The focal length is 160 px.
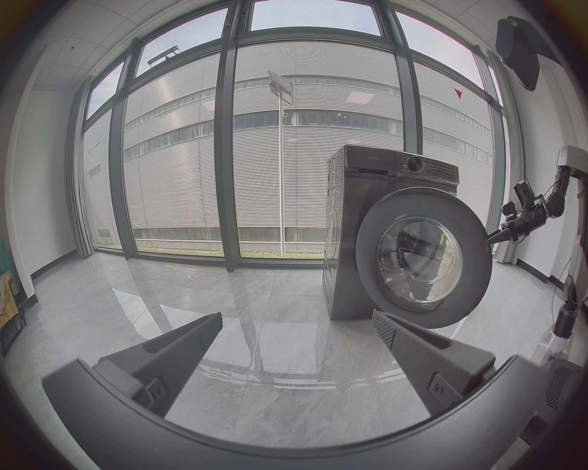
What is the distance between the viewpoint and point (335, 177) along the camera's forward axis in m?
0.692

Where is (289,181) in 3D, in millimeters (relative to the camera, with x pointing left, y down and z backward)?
(30, -404, -1193)

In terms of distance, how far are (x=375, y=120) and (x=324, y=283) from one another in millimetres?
1315

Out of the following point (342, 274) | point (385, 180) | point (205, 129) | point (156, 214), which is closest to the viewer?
point (385, 180)

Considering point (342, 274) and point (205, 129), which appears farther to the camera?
point (205, 129)

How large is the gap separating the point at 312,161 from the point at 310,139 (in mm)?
174

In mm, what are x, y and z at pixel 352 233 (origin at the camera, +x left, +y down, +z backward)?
(-232, -3, -610)

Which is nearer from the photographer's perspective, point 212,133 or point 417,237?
point 417,237

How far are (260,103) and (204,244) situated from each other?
131.7 cm

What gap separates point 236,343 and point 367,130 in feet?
5.330

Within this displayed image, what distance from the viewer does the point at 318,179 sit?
3.858ft

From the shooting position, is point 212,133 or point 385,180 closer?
point 385,180

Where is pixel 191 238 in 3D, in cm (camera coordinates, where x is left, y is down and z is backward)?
(98.3, 4.4, -138.2)

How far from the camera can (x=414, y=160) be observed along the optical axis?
498 mm

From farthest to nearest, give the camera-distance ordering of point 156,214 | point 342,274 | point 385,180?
point 156,214, point 342,274, point 385,180

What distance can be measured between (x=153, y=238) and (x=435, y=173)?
92.03 inches

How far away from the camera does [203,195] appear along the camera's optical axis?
123.8 centimetres

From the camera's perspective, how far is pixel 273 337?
68.2cm

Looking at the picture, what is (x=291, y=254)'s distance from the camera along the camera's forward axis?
4.490ft

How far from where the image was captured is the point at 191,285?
105.2 cm

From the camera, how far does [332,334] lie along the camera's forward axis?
0.693m

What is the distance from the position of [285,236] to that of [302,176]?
0.500m

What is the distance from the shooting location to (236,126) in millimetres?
1077
